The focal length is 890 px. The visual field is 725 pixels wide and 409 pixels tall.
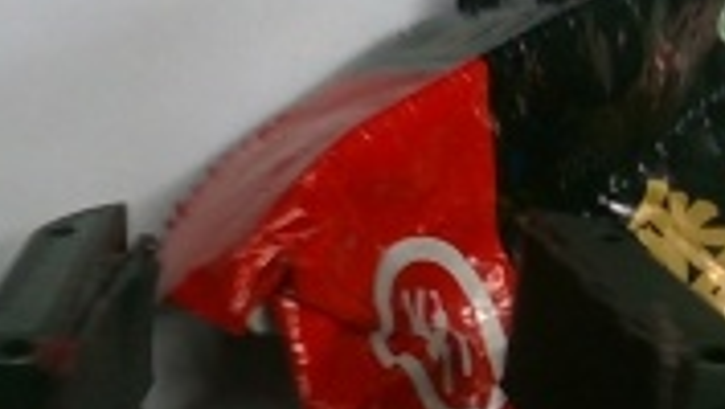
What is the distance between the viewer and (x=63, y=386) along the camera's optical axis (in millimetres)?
67

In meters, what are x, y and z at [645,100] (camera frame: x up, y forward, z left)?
(0.015, 0.137, -0.040)

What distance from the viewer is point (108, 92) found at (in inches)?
5.13

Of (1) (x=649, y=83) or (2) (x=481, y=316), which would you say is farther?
(1) (x=649, y=83)

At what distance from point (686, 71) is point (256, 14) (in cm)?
6.7

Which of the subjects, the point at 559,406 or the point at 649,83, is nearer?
the point at 559,406

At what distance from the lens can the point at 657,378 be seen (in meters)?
0.072

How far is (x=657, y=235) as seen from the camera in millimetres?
133

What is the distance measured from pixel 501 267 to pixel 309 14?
0.210ft

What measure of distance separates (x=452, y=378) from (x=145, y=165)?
0.058 m

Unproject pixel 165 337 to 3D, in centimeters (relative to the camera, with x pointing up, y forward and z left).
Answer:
(-1.8, 11.8, 2.7)

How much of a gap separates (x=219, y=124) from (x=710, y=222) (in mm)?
73

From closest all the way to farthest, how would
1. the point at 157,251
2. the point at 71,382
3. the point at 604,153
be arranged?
the point at 71,382 → the point at 157,251 → the point at 604,153

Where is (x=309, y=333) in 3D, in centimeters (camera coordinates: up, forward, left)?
(-1.3, 8.8, 0.5)

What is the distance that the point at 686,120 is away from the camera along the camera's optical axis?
0.142 m

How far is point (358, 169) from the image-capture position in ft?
0.338

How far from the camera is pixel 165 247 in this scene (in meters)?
0.100

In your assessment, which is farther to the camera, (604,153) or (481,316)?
(604,153)

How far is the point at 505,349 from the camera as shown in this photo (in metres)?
0.099

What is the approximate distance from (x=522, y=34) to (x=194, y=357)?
61mm

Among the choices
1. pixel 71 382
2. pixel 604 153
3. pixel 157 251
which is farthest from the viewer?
pixel 604 153

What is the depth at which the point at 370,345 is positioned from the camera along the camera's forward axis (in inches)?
3.91

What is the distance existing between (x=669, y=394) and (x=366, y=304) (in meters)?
0.037
